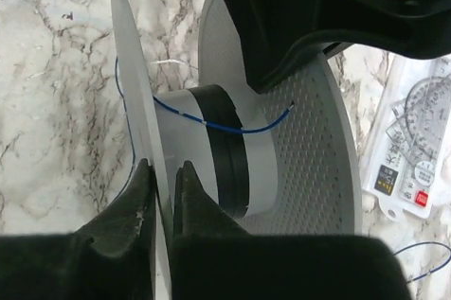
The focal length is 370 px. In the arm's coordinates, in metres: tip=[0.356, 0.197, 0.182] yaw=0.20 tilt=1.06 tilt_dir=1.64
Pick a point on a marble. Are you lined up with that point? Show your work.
Marble: at (8, 140)
Going straight down, the gripper lands at: (141, 180)
Offset right in the image ≈ -0.108 m
Offset up in the image ≈ 0.033 m
Image right, in the arm's axes = (cos(yaw), sin(yaw)) = (cos(0.20), sin(0.20)) = (0.980, 0.199)
Image up, in the arm's axes = (-sin(yaw), cos(yaw)) = (-0.199, 0.980)
Move = offset right × image right + offset up × image up = -0.108 × (0.980, 0.199) + 0.033 × (-0.199, 0.980) = (-0.112, 0.011) m
Goal = tip + move = (0.356, 0.197) + (-0.112, 0.011) = (0.244, 0.208) m
Length of the move = √((-0.112)² + 0.011²) = 0.113 m
Lined up (within 0.02 m)? 0.113 ≥ 0.02, so no
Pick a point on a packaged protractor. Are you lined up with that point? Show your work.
Packaged protractor: at (401, 162)
Going straight down, the gripper lands at: (141, 180)
Offset right in the image ≈ 0.250 m
Offset up in the image ≈ 0.014 m
Image right, in the arm's axes = (cos(yaw), sin(yaw)) = (cos(0.20), sin(0.20)) = (0.980, 0.199)
Image up, in the arm's axes = (-sin(yaw), cos(yaw)) = (-0.199, 0.980)
Move = offset right × image right + offset up × image up = 0.250 × (0.980, 0.199) + 0.014 × (-0.199, 0.980) = (0.242, 0.063) m
Goal = tip + move = (0.356, 0.197) + (0.242, 0.063) = (0.598, 0.260) m
Length of the move = √(0.242² + 0.063²) = 0.250 m
Lined up (within 0.02 m)? 0.250 ≥ 0.02, so no
